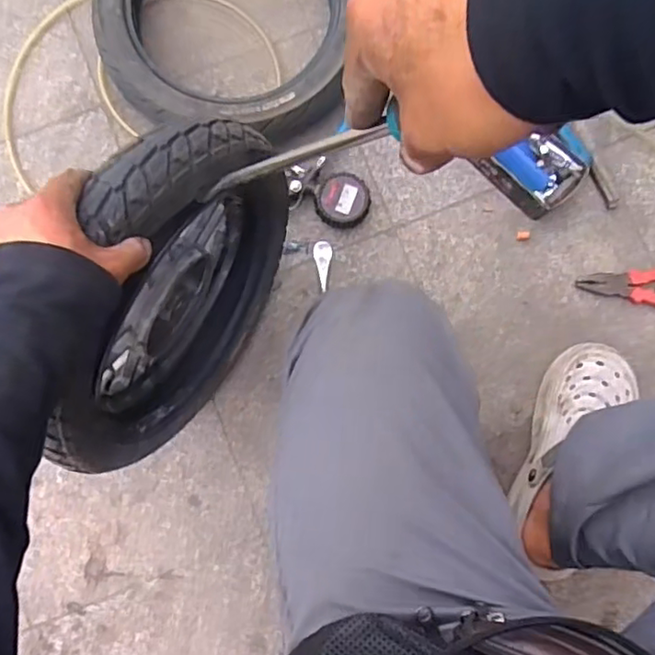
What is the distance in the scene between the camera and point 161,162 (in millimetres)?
479

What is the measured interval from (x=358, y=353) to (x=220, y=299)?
0.278 m

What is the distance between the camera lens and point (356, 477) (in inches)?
18.58

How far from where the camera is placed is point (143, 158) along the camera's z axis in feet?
1.553

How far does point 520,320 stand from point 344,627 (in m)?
0.510

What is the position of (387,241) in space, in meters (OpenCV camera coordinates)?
(0.079, -0.113, 0.819)

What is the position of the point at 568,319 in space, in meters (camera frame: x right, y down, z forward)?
(0.314, -0.010, 0.811)

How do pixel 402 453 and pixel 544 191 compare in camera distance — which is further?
pixel 544 191

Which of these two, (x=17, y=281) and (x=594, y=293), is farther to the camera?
(x=594, y=293)

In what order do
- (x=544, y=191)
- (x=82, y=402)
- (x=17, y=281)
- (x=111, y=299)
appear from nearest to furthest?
(x=17, y=281) → (x=111, y=299) → (x=82, y=402) → (x=544, y=191)

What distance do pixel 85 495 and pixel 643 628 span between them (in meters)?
0.620

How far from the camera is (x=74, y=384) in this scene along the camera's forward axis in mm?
492

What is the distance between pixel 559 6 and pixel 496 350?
2.238 ft

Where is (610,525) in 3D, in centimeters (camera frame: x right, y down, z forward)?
(27.8, 19.5, 61.2)

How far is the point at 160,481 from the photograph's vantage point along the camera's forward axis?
78.1 cm

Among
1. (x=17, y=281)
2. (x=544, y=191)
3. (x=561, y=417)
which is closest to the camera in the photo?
(x=17, y=281)

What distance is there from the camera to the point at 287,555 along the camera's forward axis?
0.497 m

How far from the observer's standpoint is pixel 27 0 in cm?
85.8

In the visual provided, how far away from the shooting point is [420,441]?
0.481 meters

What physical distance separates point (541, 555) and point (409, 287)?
0.364 metres

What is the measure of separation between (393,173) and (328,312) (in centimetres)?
34.0

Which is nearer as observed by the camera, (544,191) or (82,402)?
(82,402)

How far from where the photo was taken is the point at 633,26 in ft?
0.480
